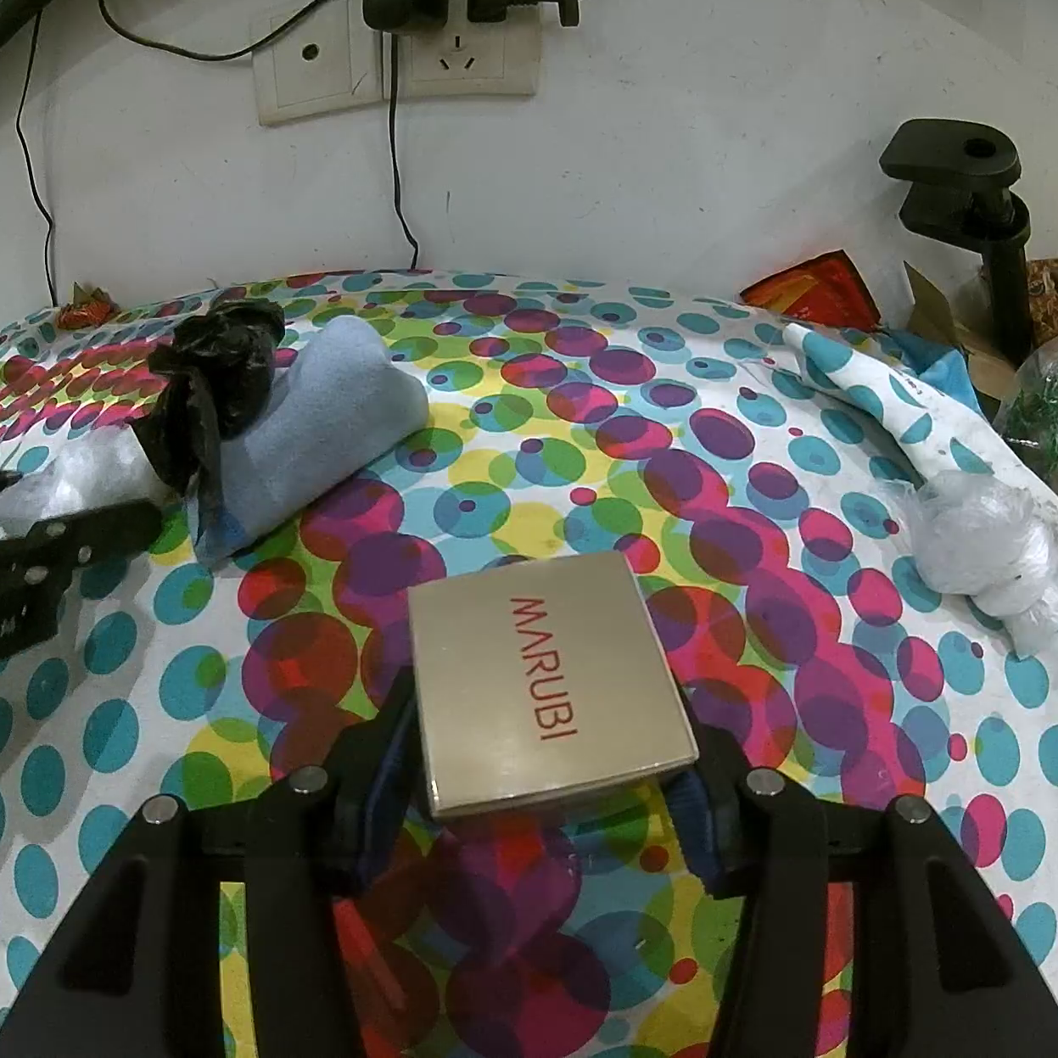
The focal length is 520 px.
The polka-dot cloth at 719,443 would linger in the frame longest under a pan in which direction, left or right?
Right

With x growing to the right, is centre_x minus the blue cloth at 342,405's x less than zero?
No

